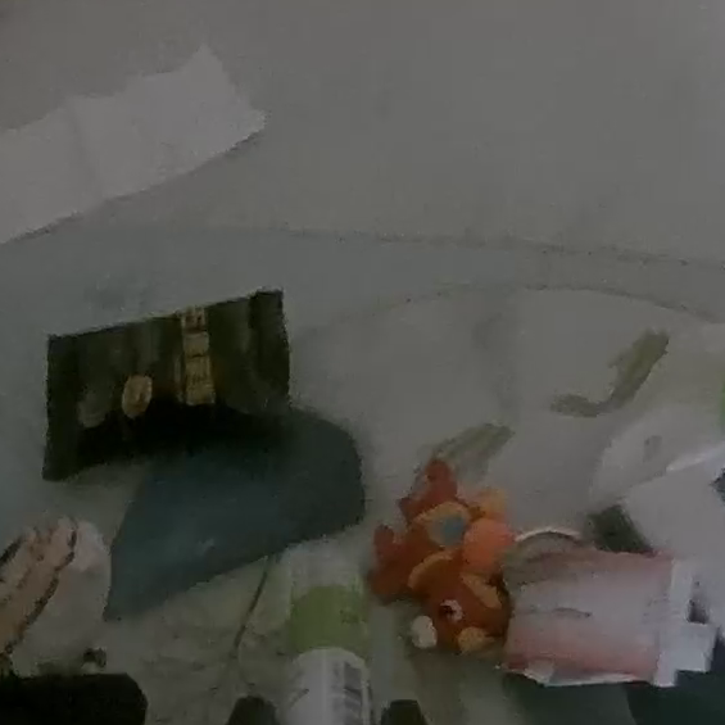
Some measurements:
Prompt: Based on the image, is the green packet at <190, 377> more than 20 millimetres across? Write 1 for yes and 0 for no.
Response: 1

Prompt: Horizontal direction for moving the green packet at <190, 377> to the toy at <453, 544>? (left/right)
Response: right

Prompt: Image-space vertical direction needed to move the toy at <453, 544> onto the green packet at <190, 377>: up or down?
Response: up

